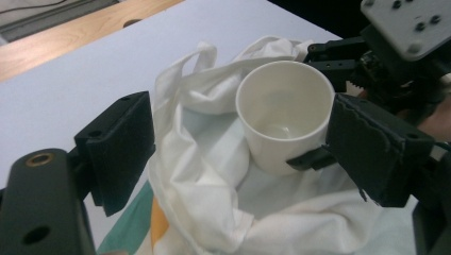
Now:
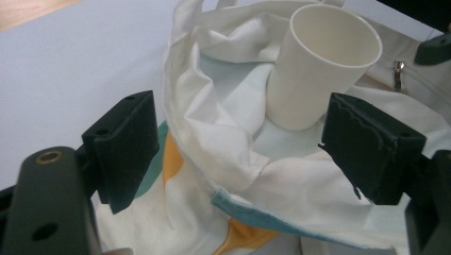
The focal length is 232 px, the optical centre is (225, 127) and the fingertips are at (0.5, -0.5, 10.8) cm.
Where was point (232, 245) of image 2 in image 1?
out of view
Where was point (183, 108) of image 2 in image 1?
[169, 170]
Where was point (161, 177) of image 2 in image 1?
[149, 237]
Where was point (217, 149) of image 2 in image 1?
[202, 214]
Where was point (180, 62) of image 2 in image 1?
[164, 121]
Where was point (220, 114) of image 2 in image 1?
[205, 169]
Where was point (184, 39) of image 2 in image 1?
[167, 104]
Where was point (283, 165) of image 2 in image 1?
[266, 225]
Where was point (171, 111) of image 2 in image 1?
[157, 174]
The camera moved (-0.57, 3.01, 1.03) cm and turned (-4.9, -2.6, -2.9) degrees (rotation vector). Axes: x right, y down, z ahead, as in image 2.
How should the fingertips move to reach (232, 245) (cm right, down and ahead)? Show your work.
Match in image 1: out of view, so can't triangulate
Depth by eye ~ 17.4 cm
Right of the camera ~ 0.5 cm
Down from the camera ~ 9.0 cm
Offset = (right, down, depth) - fingertips = (0.5, 9.0, 17.4) - (0.5, -0.5, 10.8) = (0.0, 9.5, 6.6) cm
Is that point where the fingertips would close? no
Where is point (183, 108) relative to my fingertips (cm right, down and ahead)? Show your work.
Match in image 1: (169, 170)
Lens distortion: small
Without the rotation = (169, 170) rotated by (4.9, 2.6, 2.9) degrees = (179, 147)
Disparity in y = 147 - 108 = 39 px
Pixels from centre = 147 - 127 = 20 px
Depth = (focal length * move down - pixels from centre * move ahead) / disparity = (232 * 3.01 - 20 * 1.03) / 39 = (698.32 - 20.6) / 39 = 677.72 / 39 = 17.4 cm
Right of the camera = (x - centre x) * depth / focal length = (183 - 225) * 17.4 / 232 = -3.1 cm
Down from the camera = (y - centre y) * depth / focal length = (108 - 127) * 17.4 / 232 = -1.4 cm
Offset = (right, down, depth) - fingertips = (-3.1, -1.4, 17.4) - (0.5, -0.5, 10.8) = (-3.6, -0.9, 6.6) cm
Is that point where the fingertips would close? no
